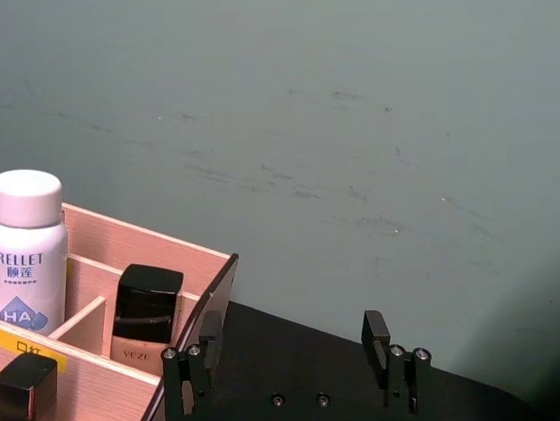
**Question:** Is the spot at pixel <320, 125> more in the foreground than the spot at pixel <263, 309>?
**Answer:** yes

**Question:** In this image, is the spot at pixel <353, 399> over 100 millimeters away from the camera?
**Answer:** yes

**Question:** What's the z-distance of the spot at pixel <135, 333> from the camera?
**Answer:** about 223 millimeters

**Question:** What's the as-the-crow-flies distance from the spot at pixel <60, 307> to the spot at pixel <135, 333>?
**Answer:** about 67 millimeters

